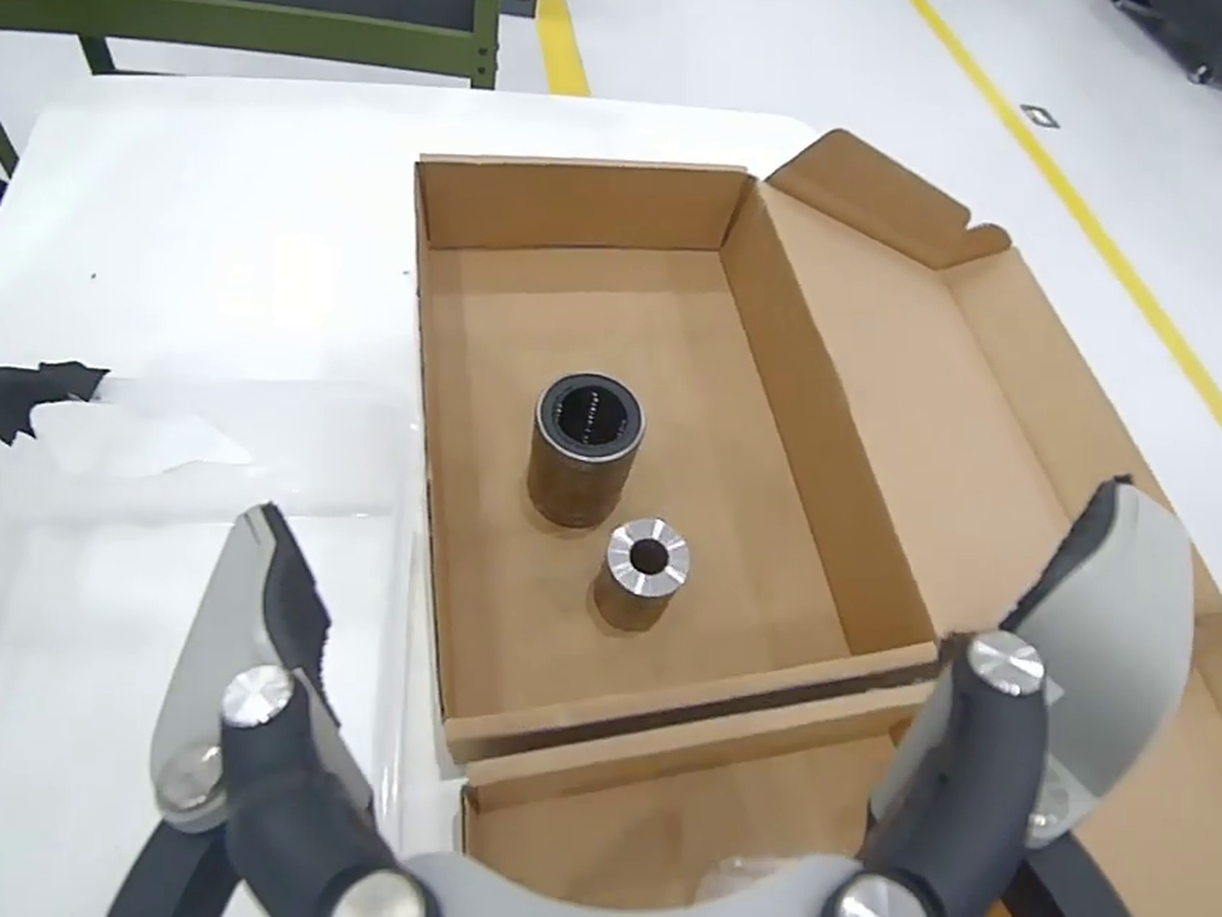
Q: Measure longest side of the dark cylindrical bearing at <587, 419>. Report lengths in millimeters.
A: Best guess, 79 mm.
Q: what depth is the dark cylindrical bearing at <587, 419> at
Report lengths in millimeters.
A: I'd estimate 330 mm.
Q: Check whether the dark cylindrical bearing at <587, 419> measures more than 59 mm from side to side. (Y/N)
A: N
